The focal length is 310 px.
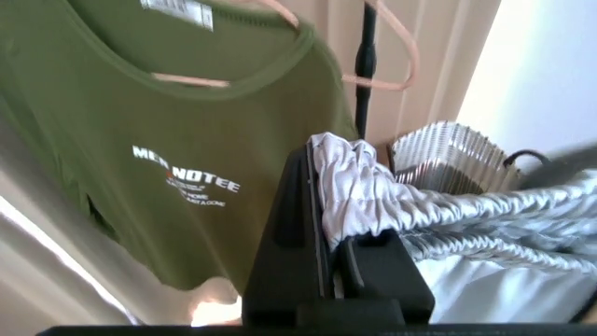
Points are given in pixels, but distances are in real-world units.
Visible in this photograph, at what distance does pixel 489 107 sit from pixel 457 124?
1.145ft

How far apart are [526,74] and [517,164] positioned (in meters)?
0.459

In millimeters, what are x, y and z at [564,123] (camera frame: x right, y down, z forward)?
(960, -152, 1076)

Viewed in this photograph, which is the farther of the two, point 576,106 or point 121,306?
point 576,106

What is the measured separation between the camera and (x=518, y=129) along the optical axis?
3.917 ft

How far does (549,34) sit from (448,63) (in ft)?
0.978

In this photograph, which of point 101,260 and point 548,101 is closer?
point 101,260

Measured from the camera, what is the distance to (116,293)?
26.94 inches

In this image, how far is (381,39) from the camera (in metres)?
0.767

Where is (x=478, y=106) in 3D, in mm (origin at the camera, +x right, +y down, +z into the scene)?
(742, -241, 1227)

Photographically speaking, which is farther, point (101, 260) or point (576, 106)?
point (576, 106)

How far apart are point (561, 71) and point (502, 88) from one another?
167 millimetres

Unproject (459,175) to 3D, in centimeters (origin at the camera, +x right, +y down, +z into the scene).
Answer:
(55.5, 2.7, 102.3)

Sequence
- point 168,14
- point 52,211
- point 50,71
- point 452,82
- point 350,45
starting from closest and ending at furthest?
point 168,14 < point 50,71 < point 52,211 < point 350,45 < point 452,82

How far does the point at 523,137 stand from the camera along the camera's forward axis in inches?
47.29

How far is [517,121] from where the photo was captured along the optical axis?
1.179 m

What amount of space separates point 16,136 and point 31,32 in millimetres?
199

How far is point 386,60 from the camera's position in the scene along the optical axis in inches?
32.30

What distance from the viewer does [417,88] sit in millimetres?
999

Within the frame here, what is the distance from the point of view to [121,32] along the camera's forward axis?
10.91 inches

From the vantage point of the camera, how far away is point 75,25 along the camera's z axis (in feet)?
0.907

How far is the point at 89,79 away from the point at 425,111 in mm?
1077

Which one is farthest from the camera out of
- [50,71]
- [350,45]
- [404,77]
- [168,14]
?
[404,77]
